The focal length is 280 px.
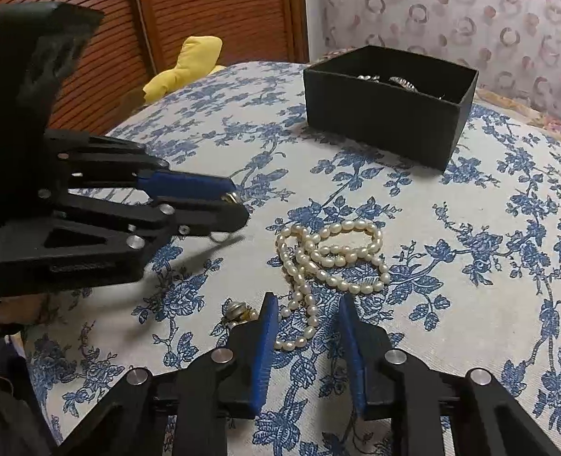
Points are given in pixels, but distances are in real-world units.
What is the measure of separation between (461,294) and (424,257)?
0.097ft

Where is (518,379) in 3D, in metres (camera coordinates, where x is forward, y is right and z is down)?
(0.083, 0.110, 0.072)

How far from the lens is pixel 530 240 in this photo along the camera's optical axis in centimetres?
13.0

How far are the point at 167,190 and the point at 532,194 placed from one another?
0.26 meters

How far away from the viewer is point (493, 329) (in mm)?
104

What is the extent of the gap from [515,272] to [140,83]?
1.00 meters

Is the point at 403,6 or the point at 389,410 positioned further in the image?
the point at 403,6

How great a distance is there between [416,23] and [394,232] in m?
2.06

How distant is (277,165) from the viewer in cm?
21.3

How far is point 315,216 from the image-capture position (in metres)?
0.17

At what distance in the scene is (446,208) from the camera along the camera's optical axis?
161 mm

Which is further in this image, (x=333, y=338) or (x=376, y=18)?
(x=376, y=18)

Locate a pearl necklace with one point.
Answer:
(333, 257)

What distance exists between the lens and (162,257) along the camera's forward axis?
168 millimetres

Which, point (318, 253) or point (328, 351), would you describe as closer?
point (328, 351)

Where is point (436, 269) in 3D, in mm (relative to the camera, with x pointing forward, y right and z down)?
(134, 83, 22)

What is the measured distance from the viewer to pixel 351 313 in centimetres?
10.3

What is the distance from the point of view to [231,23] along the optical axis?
2.853ft
